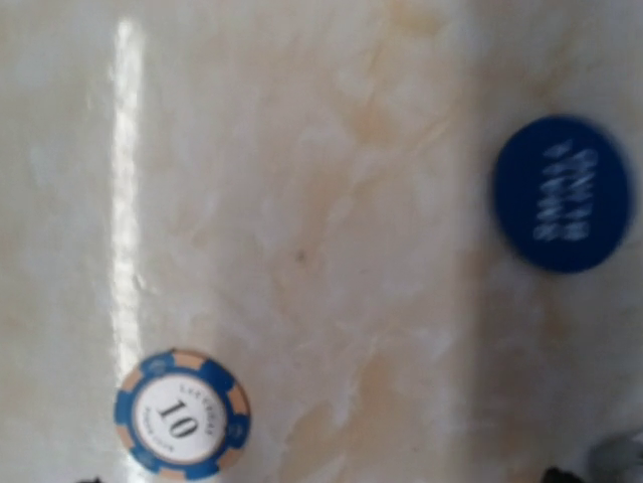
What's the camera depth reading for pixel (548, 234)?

0.146m

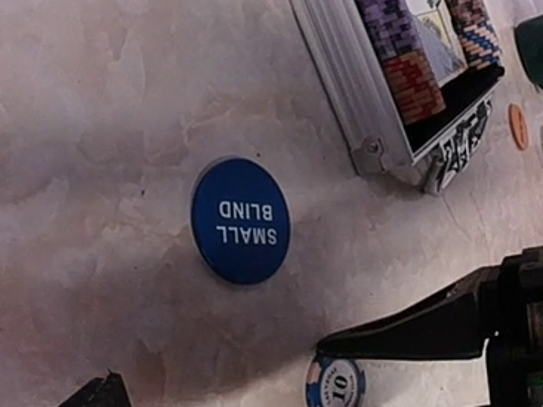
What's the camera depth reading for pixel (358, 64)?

0.238m

